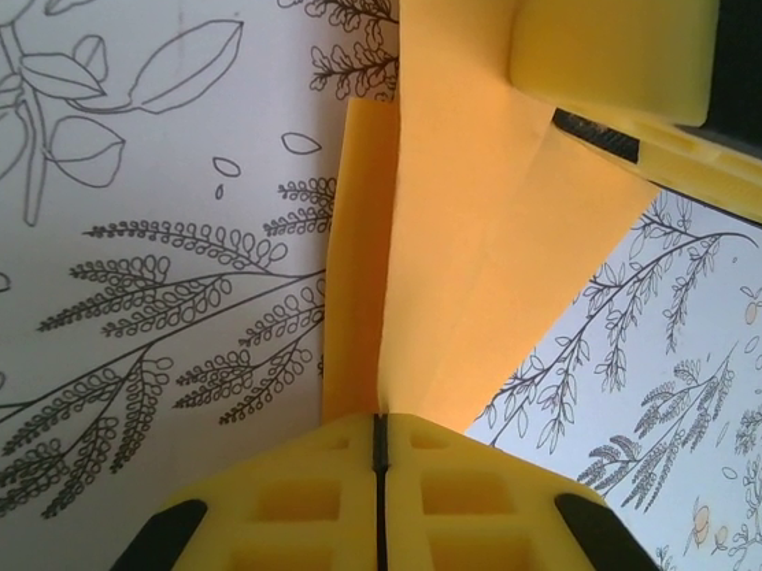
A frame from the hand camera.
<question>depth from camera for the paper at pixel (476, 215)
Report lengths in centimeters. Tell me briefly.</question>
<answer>Maybe 10.3 centimeters.</answer>
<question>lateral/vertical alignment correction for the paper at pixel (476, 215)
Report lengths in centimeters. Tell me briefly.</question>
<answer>Go 1.8 centimeters right and 3.2 centimeters up.</answer>
